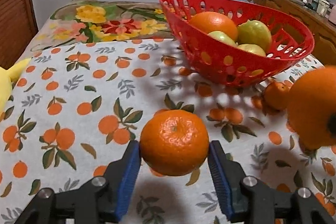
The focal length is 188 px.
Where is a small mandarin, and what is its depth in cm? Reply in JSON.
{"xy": [174, 141], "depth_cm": 10.5}
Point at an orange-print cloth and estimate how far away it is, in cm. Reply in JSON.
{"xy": [70, 107], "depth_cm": 21.3}
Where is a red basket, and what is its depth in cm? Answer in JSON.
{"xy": [238, 68], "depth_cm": 20.7}
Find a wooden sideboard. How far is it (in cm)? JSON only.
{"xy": [330, 40], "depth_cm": 100.1}
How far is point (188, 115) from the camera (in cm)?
12.1
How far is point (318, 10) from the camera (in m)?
1.250
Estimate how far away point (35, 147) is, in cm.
16.6
